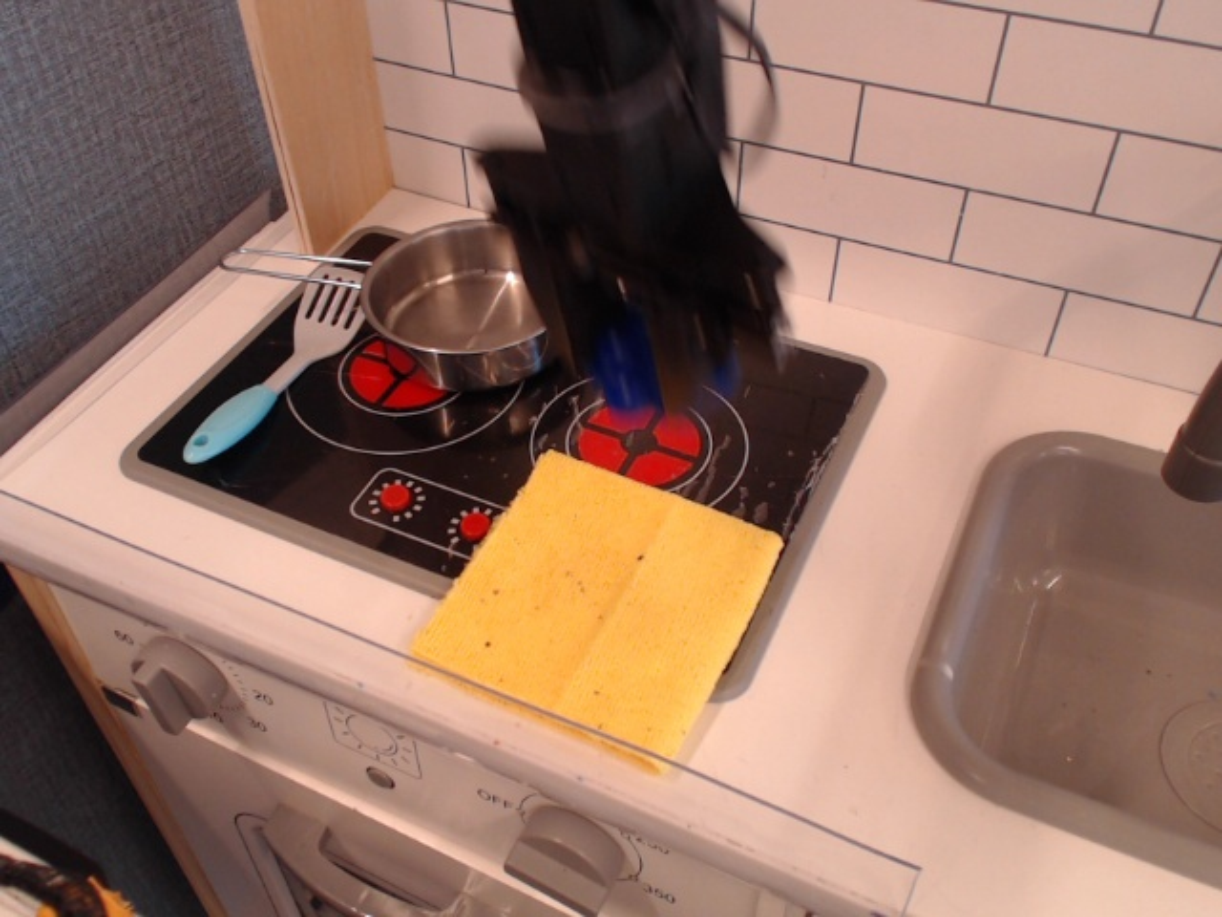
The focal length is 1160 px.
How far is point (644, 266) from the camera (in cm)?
33.1
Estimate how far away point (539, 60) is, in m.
0.28
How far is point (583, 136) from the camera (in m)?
0.29
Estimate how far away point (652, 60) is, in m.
0.28
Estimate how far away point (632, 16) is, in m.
0.26
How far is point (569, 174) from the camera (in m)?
0.31
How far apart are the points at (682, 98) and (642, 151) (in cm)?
1.9
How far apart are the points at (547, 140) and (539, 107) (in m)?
0.02
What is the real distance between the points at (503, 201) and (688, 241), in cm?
7.2
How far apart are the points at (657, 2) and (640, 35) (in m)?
0.01
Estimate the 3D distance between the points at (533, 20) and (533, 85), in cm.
1.8
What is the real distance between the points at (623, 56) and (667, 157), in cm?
4.2
